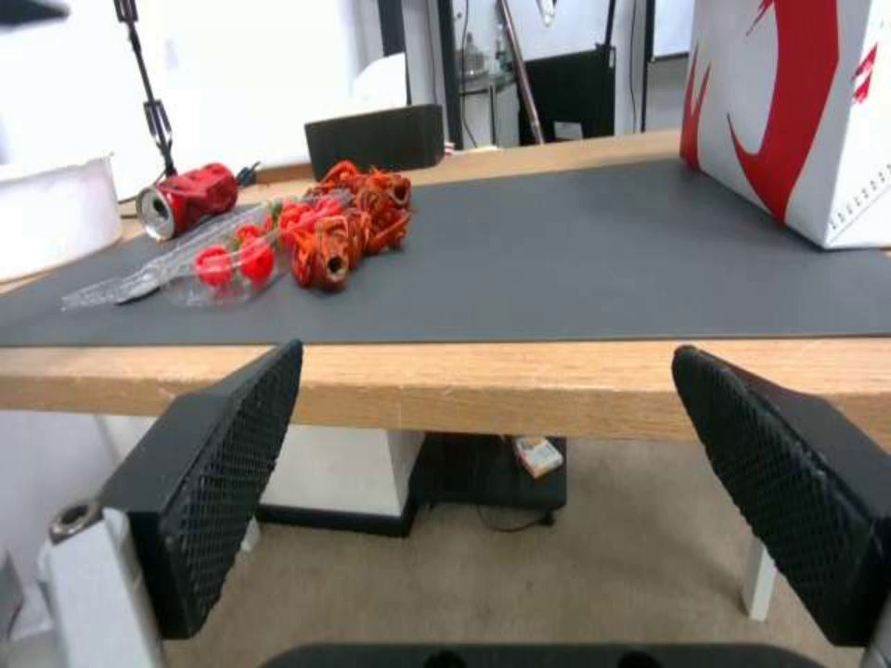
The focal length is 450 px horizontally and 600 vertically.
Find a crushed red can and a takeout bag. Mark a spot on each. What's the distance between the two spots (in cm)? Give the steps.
Crushed red can: pixel (186, 197), depth ≈ 57.7 cm
Takeout bag: pixel (789, 102), depth ≈ 28.6 cm
Offset in the image plane ≈ 55.9 cm
Depth offset = 57.7 - 28.6 = 29.1 cm
Straight-line distance = sqrt(offset in the image plane^2 + depth offset^2) = sqrt(55.9^2 + 29.1^2) = 63.0 cm
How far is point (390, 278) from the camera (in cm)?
34.5
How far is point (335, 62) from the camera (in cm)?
88.3
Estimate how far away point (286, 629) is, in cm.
108.6
